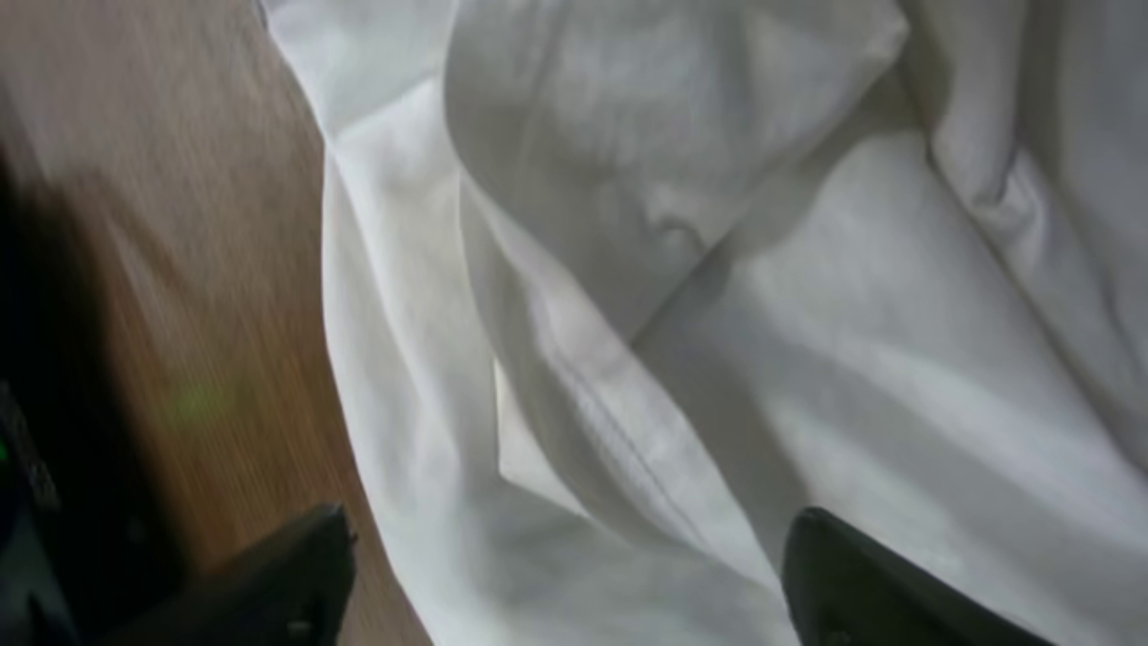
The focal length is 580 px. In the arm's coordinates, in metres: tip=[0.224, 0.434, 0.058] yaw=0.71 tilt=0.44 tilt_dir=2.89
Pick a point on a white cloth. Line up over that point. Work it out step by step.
White cloth: pixel (687, 325)
Going straight down, the gripper lands at: (612, 463)
Gap right in the picture ≈ 0.015 m
Gap up in the picture ≈ 0.031 m
Picture right, in the arm's axes = (cos(yaw), sin(yaw)) = (cos(0.71), sin(0.71)) = (0.758, 0.652)
Picture up, in the arm's axes = (-sin(yaw), cos(yaw)) = (-0.652, 0.758)
Move = gap right × picture right + gap up × picture up = 0.015 × (0.758, 0.652) + 0.031 × (-0.652, 0.758) = (-0.009, 0.033) m
Target = tip + move = (0.224, 0.434) + (-0.009, 0.033) = (0.215, 0.467) m
Distance to move = √((-0.009)² + 0.033²) = 0.034 m
Already lined up (within 0.02 m)? 0.034 ≥ 0.02, so no
